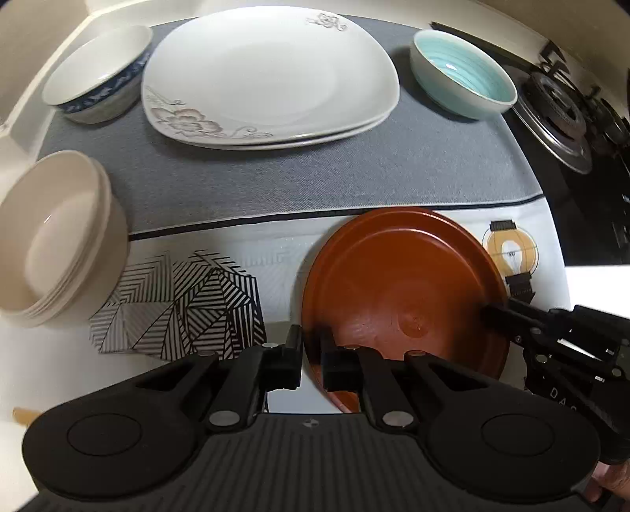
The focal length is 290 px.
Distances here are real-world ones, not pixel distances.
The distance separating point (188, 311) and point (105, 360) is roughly 6.9 cm.
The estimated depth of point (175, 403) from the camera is 6.0 cm.
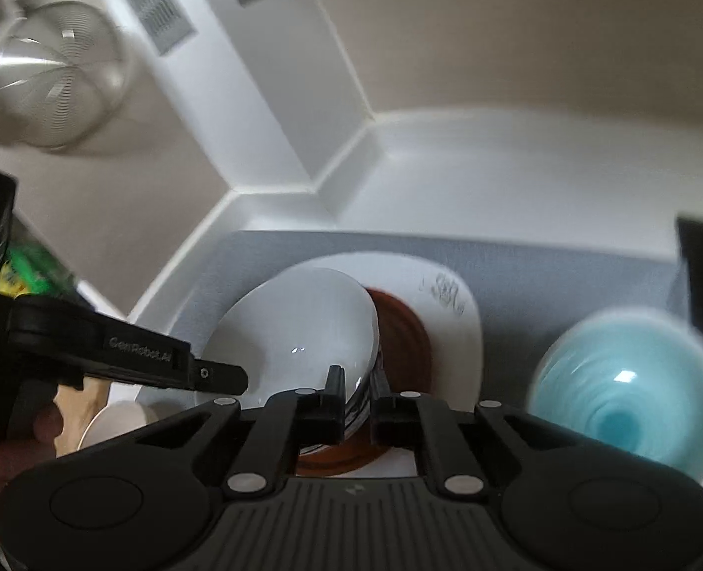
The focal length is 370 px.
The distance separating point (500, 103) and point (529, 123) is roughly 3.9 cm.
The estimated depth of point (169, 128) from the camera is 37.7 cm.
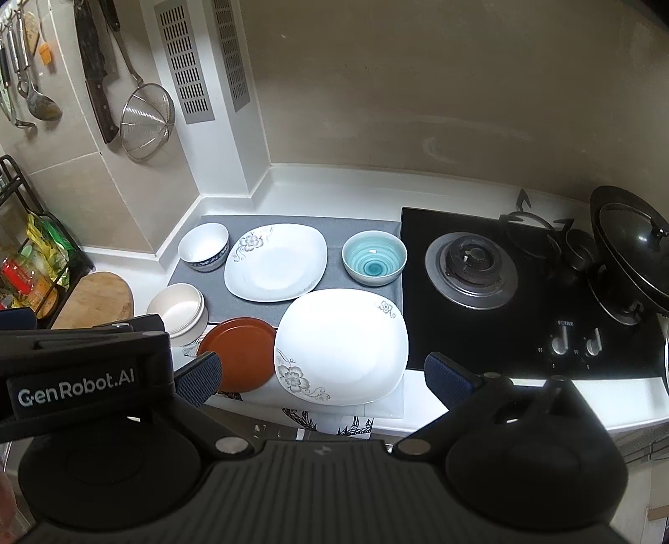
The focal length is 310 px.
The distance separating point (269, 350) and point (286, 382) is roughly 7.2 cm.
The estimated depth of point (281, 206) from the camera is 77.3 cm.
